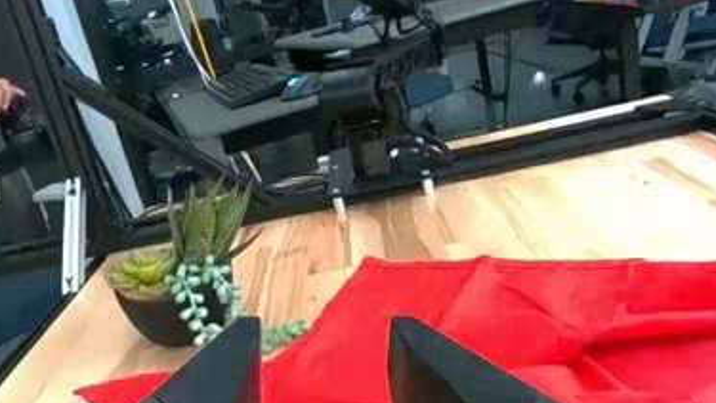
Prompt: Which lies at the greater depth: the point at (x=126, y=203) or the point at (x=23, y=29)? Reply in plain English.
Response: The farther one is the point at (x=126, y=203).

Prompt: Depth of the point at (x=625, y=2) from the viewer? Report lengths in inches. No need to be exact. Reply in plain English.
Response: That's 98 in.

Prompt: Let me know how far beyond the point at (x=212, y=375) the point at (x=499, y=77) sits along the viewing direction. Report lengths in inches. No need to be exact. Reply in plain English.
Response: The point at (x=499, y=77) is farther by 143 in.

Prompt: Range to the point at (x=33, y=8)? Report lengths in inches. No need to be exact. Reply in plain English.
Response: It's about 26 in away.

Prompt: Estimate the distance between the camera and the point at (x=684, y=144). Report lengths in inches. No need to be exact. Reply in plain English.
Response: It's 29 in away.

